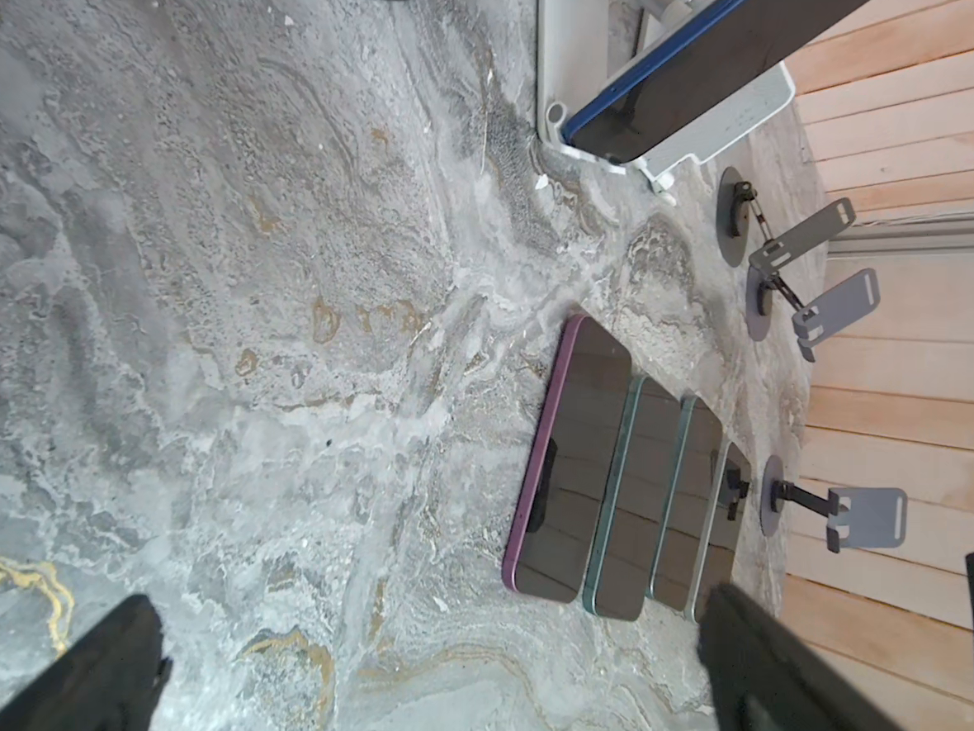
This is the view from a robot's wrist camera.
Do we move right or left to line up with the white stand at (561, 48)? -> right
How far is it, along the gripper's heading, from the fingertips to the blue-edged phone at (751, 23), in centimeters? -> It's 20.3 centimeters.
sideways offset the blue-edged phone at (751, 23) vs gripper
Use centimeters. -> Approximately 14.3 centimeters to the right.
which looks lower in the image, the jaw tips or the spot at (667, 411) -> In the image, the jaw tips appear lower than the spot at (667, 411).
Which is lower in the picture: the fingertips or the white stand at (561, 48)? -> The fingertips are lower in the picture.
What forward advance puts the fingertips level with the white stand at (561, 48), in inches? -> Around 10.6 inches to go.
